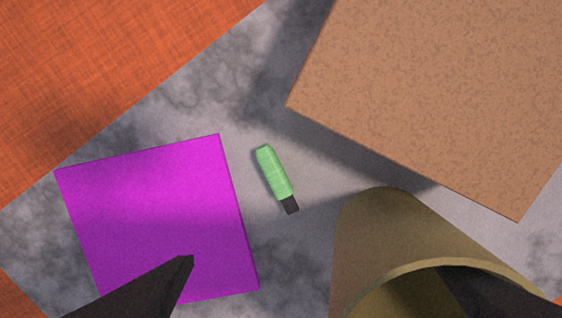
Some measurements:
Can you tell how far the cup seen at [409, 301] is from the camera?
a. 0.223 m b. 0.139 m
a.
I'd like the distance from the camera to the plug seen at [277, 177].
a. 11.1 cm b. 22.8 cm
b.
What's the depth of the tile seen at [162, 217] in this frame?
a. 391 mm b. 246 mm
b.
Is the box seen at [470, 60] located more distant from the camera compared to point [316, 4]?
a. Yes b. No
b.
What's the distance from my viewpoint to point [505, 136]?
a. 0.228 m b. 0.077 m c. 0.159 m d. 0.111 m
c.
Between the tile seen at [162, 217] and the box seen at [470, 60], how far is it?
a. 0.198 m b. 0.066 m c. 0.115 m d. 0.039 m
a.
